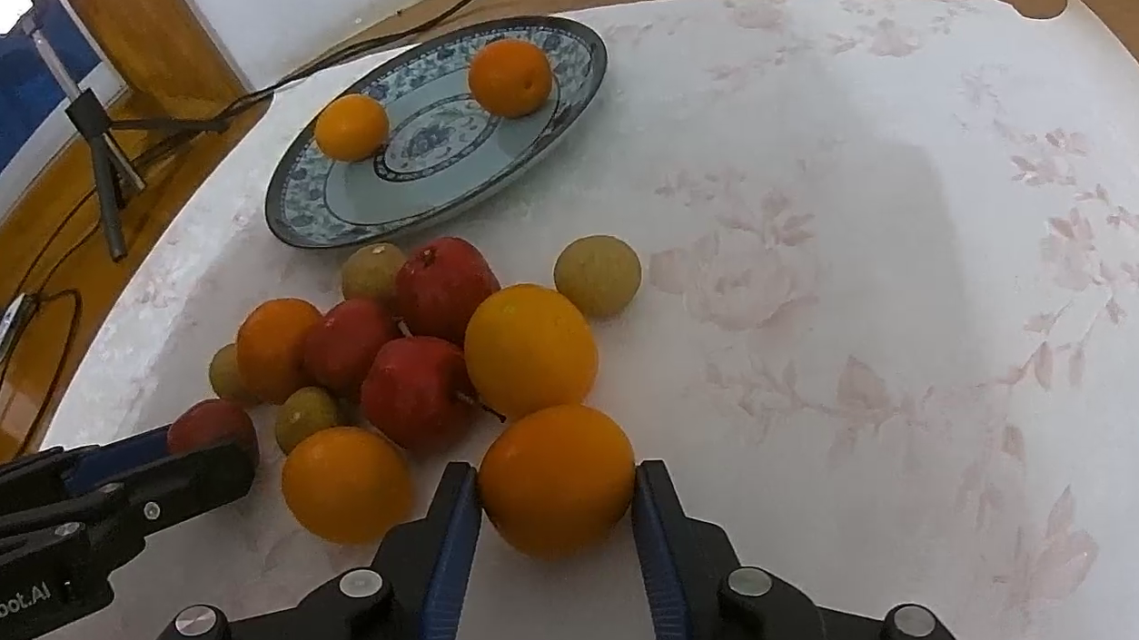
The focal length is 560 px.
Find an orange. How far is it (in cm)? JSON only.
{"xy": [555, 484], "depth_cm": 10.5}
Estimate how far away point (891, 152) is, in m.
0.164
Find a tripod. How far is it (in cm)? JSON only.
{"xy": [115, 176], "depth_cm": 38.4}
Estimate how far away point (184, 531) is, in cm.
16.5
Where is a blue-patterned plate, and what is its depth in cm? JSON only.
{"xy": [449, 156], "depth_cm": 23.5}
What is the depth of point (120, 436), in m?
0.211
